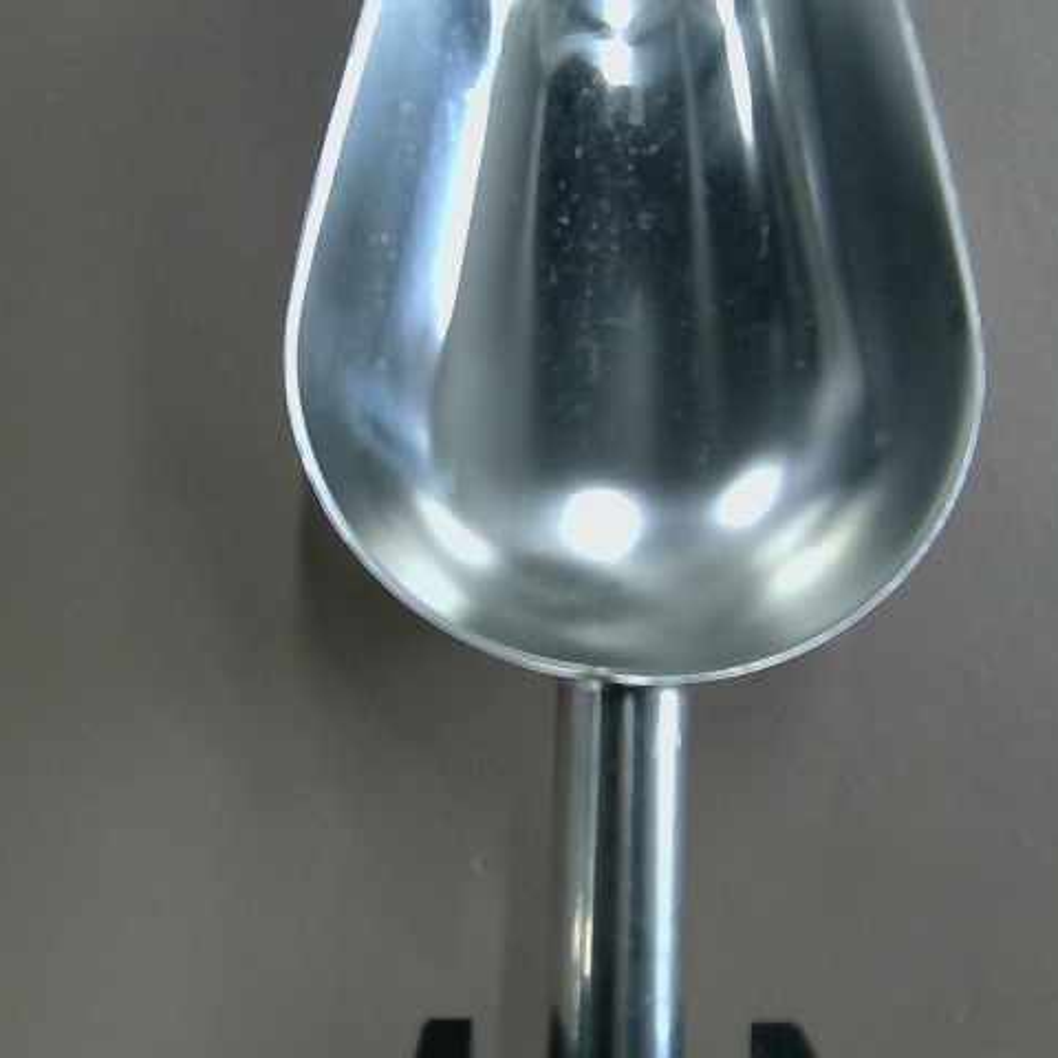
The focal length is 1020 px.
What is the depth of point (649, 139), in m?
0.18
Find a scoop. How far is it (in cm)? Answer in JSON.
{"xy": [638, 351], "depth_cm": 17.8}
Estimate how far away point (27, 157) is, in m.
0.19
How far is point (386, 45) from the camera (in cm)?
15.9
